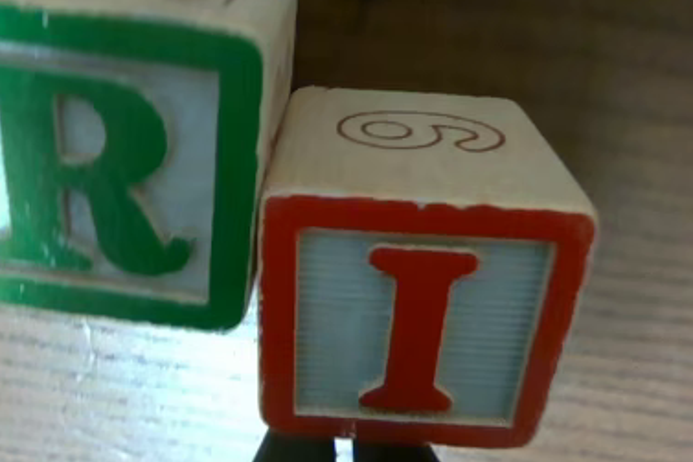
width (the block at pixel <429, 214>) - 2.9 centimeters
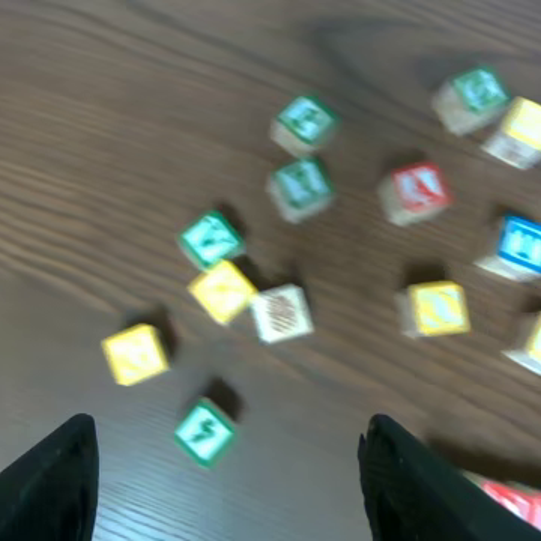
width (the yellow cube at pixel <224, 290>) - 3.1 centimeters
